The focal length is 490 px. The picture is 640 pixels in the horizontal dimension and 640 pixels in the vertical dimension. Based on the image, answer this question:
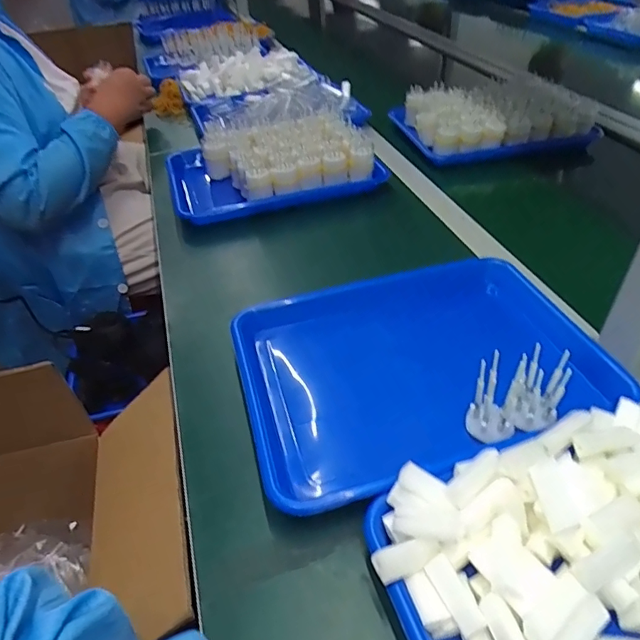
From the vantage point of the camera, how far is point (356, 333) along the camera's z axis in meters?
0.57

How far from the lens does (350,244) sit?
758mm

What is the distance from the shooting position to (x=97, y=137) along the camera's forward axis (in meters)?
0.95

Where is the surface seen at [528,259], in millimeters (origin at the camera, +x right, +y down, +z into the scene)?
(424, -123, 997)

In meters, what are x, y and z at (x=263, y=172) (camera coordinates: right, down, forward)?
(-0.082, -0.214, 0.713)

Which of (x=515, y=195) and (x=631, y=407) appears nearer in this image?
(x=631, y=407)

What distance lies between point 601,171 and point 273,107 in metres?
0.62

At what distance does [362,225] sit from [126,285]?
0.59 m

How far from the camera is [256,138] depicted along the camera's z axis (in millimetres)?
806

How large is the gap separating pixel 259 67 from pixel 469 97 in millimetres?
626

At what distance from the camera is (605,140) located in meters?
0.87

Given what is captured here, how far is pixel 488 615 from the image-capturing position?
302 millimetres

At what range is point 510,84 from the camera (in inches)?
36.87

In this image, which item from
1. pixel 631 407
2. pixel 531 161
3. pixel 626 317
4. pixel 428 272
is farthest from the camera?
pixel 531 161

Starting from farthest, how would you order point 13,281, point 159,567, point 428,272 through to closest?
1. point 13,281
2. point 159,567
3. point 428,272

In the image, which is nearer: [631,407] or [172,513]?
[631,407]

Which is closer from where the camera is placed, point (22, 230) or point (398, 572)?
point (398, 572)

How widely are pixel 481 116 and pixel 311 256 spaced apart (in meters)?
0.41

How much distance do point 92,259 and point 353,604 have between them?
92.9 cm

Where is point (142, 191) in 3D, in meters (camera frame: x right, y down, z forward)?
(-0.414, -0.300, 1.147)

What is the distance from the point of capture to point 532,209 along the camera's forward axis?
93.5 cm

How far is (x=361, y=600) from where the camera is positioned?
335 millimetres

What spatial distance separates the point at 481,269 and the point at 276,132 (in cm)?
43.5
